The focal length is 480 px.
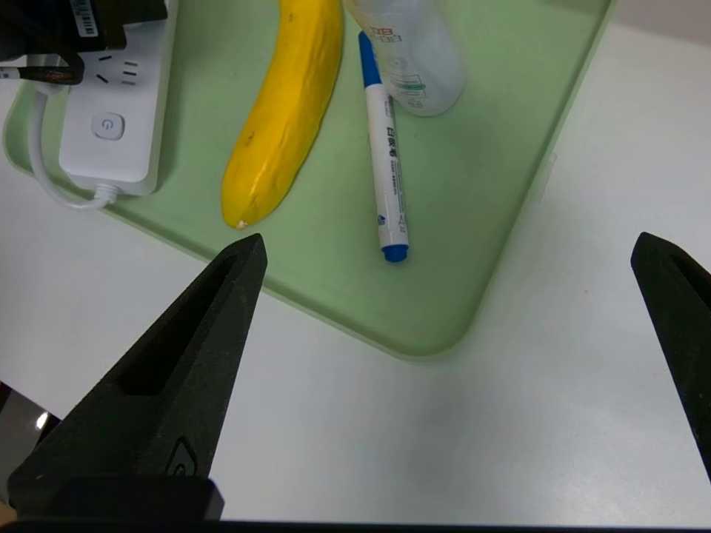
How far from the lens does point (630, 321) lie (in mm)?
240

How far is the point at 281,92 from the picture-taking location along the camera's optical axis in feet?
0.934

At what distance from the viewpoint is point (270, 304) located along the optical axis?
310mm

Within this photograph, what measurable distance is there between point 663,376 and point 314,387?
193 mm

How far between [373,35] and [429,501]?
0.790 feet

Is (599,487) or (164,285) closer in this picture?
(599,487)

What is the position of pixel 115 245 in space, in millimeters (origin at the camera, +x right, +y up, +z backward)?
(-168, 15, -356)

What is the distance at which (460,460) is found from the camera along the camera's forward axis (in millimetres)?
259

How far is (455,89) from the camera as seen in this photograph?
274mm

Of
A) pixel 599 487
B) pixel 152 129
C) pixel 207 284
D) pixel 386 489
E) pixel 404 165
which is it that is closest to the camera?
pixel 207 284

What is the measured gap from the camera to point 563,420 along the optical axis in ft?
0.801

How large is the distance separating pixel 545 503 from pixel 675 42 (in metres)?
0.265

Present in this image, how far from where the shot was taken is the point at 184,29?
362 mm

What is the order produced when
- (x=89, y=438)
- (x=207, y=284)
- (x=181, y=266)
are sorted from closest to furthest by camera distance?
1. (x=89, y=438)
2. (x=207, y=284)
3. (x=181, y=266)

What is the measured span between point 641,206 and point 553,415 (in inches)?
4.85

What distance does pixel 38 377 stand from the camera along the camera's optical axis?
36.2 cm

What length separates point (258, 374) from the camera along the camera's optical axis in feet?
1.003

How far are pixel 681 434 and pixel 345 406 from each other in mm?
180

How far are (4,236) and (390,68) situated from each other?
32.7 centimetres

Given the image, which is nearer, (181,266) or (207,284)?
(207,284)

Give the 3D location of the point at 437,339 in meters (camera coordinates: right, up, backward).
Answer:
(0.047, -0.042, -0.271)

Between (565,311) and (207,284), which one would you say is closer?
(207,284)

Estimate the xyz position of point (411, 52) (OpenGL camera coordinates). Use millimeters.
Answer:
(27, 102, -227)
